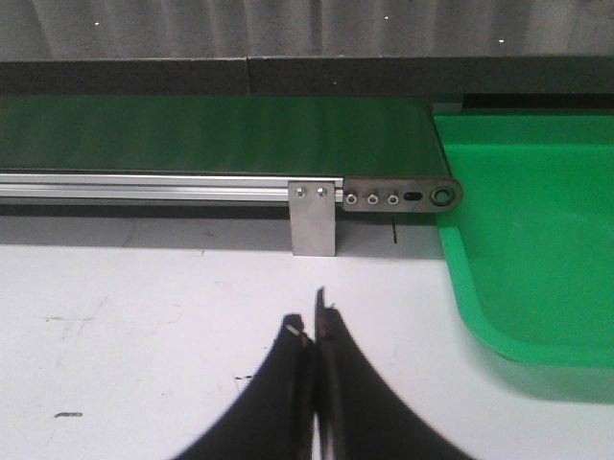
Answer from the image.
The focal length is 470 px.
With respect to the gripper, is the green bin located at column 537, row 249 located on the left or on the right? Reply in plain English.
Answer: The green bin located at column 537, row 249 lies to the gripper's right.
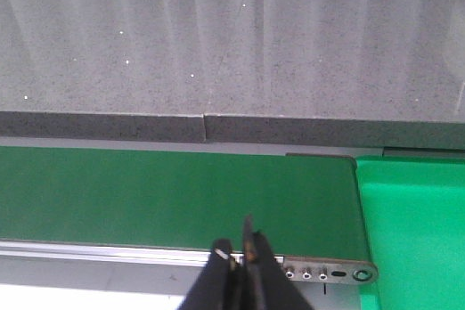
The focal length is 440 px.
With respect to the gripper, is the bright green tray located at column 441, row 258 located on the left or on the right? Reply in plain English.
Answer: The bright green tray located at column 441, row 258 lies to the gripper's right.
